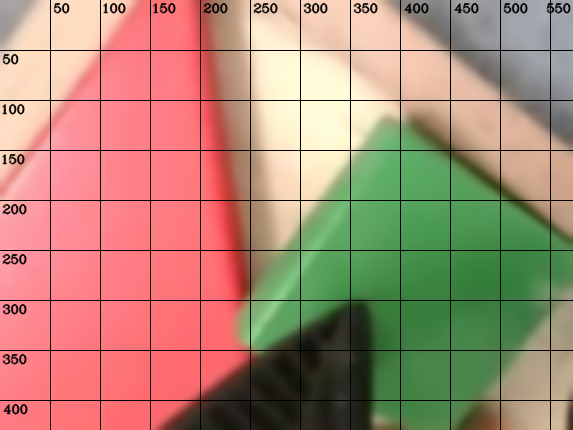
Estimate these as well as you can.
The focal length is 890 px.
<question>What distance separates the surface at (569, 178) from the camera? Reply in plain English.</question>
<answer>The surface at (569, 178) appears at a camera distance of 12.4 centimeters.</answer>
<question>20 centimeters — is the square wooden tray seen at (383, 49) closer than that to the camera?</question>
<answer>Yep</answer>
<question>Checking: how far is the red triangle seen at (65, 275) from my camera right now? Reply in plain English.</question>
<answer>As far as I can tell, the red triangle seen at (65, 275) is 13.3 centimeters from the camera.</answer>
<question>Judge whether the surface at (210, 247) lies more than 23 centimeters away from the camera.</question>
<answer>Nope</answer>
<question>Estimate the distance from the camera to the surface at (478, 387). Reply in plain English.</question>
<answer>The distance between the lens and the surface at (478, 387) is 12.9 centimeters.</answer>
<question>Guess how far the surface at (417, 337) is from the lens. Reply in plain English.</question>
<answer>The z-distance from the camera to the surface at (417, 337) is 12.8 centimeters.</answer>
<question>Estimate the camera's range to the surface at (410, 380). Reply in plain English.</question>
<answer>The distance between the lens and the surface at (410, 380) is 12.9 centimeters.</answer>
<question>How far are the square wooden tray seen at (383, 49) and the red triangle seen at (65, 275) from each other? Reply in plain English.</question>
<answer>The square wooden tray seen at (383, 49) and the red triangle seen at (65, 275) sit about 5.5 centimeters from each other.</answer>
